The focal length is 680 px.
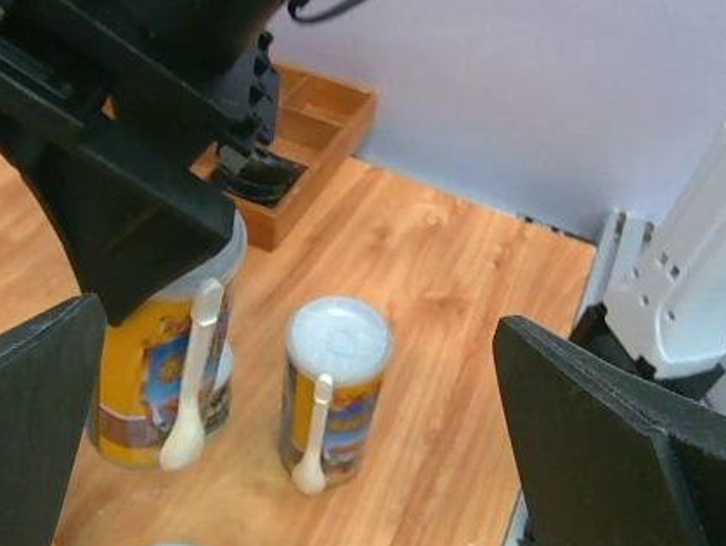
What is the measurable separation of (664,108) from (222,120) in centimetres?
62.5

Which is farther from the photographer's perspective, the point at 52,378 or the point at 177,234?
the point at 177,234

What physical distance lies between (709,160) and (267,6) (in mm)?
283

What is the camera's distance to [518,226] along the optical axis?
749mm

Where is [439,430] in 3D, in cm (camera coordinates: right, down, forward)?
(6.0, 12.6, 55.7)

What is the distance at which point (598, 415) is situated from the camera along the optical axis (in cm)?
10.0

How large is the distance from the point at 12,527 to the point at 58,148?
0.119m

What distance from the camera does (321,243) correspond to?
27.13 inches

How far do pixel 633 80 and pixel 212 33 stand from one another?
0.609m

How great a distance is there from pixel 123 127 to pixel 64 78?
21 millimetres

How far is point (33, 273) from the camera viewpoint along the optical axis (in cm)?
61.1

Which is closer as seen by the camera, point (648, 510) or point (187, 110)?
point (648, 510)

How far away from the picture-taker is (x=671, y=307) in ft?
1.340

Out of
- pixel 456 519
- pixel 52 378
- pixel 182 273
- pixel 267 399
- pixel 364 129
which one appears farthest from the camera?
pixel 364 129

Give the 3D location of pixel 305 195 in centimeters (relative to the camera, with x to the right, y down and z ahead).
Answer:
(-6.0, -8.1, 69.8)

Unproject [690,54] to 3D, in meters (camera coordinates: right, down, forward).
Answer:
(0.310, -0.208, 0.659)

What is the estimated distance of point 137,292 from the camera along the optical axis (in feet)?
0.761

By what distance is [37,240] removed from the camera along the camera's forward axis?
640 mm

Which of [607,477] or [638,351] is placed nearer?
[607,477]

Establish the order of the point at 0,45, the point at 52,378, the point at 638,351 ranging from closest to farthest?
the point at 52,378 < the point at 0,45 < the point at 638,351

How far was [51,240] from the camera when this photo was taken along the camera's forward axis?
2.109ft

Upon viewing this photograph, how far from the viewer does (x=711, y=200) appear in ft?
1.225

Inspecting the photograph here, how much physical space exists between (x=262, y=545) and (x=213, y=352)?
0.808 feet
